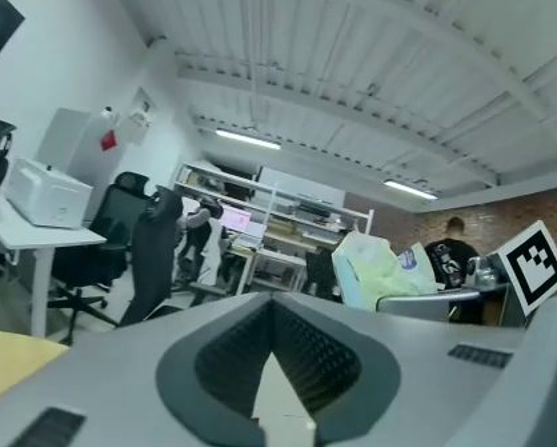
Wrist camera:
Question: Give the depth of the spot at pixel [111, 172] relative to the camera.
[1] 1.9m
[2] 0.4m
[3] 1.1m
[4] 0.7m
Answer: [1] 1.9m

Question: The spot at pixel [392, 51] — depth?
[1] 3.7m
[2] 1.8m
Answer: [2] 1.8m

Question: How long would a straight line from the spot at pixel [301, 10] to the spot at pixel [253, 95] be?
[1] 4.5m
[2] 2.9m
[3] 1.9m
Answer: [3] 1.9m

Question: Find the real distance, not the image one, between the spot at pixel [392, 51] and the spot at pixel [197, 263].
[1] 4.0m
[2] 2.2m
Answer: [1] 4.0m

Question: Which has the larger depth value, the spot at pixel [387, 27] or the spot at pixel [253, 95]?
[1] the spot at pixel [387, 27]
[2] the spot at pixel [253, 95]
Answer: [2] the spot at pixel [253, 95]

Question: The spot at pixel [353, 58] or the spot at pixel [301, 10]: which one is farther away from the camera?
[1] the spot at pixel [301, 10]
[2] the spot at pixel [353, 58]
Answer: [2] the spot at pixel [353, 58]

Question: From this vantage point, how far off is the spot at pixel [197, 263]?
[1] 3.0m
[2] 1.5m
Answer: [1] 3.0m

